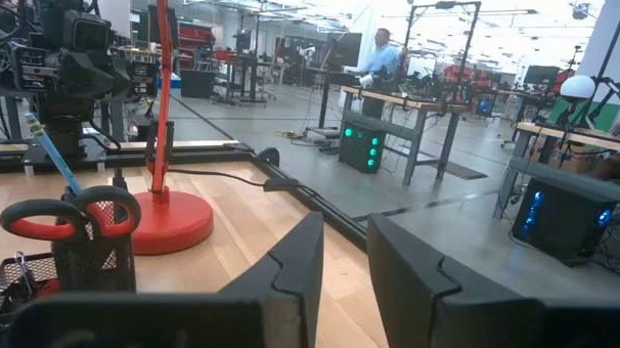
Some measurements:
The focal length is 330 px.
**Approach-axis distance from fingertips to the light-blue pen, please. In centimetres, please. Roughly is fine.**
18

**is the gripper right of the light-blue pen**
Yes.

